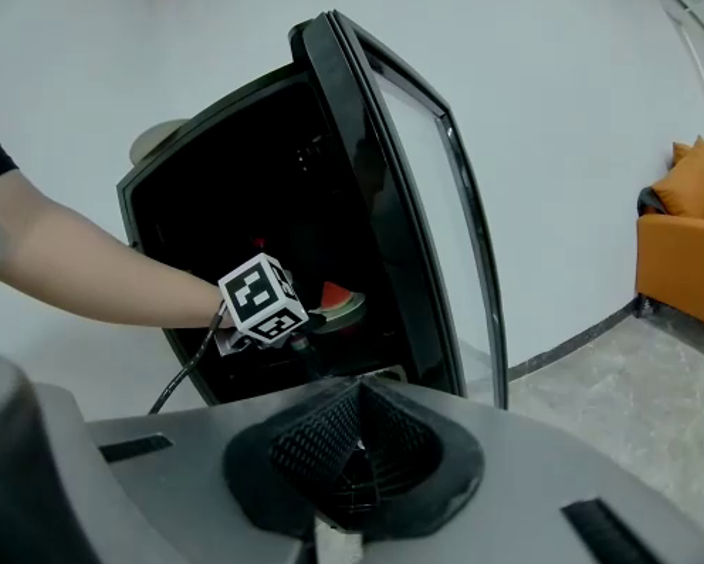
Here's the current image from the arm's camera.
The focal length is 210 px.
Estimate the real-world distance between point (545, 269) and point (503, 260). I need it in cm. 19.8 cm
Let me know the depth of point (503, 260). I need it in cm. 60.3 cm
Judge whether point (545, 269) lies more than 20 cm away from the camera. yes
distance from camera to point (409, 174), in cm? 15.4 cm
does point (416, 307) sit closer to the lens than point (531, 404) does yes
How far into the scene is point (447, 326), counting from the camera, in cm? 18.4 cm
